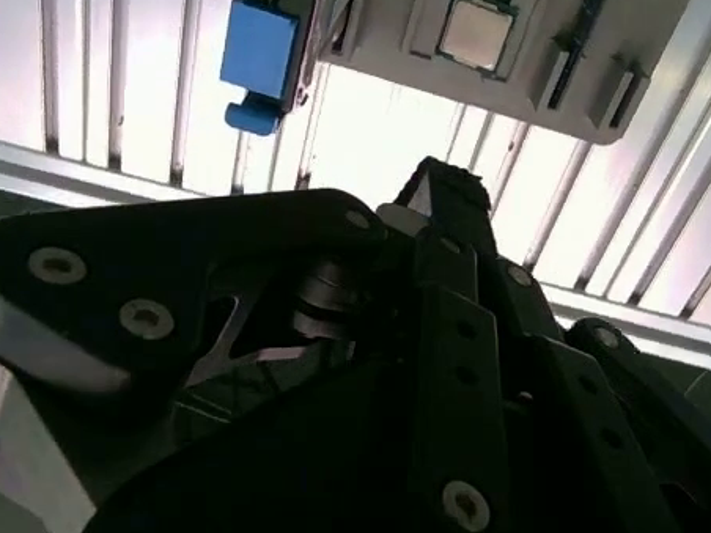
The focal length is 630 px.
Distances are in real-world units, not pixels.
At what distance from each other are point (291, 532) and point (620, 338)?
8.2cm

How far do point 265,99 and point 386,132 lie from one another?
17.7 cm

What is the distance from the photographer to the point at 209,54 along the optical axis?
363 mm

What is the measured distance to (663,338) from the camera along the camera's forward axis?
1.437 feet

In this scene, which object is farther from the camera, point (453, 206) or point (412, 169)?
point (412, 169)

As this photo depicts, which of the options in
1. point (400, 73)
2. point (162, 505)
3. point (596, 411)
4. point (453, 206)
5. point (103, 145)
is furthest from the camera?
point (103, 145)

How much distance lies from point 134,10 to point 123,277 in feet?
1.067

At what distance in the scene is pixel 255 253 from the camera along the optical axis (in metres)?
0.094

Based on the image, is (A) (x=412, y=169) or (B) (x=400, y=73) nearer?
(B) (x=400, y=73)

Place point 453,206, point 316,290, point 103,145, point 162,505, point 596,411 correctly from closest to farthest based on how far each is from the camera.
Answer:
point 162,505 < point 596,411 < point 316,290 < point 453,206 < point 103,145

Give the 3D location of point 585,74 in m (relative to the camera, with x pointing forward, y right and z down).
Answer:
(0.330, 0.127, -0.106)

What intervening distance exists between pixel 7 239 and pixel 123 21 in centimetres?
32.7

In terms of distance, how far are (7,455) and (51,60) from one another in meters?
0.363

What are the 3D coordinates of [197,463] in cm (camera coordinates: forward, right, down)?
(6.6, -1.6, 2.0)

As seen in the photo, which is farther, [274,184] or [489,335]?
[274,184]

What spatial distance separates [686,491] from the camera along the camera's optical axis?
0.095 meters

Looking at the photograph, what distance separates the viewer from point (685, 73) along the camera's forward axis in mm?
333

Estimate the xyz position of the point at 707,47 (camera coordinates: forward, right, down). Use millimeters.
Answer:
(324, 194, -121)

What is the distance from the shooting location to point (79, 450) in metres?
0.069

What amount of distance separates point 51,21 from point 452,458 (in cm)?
38.6

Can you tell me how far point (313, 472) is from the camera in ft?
0.230

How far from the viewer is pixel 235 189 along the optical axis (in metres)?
0.414

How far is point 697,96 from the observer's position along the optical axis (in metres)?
0.340
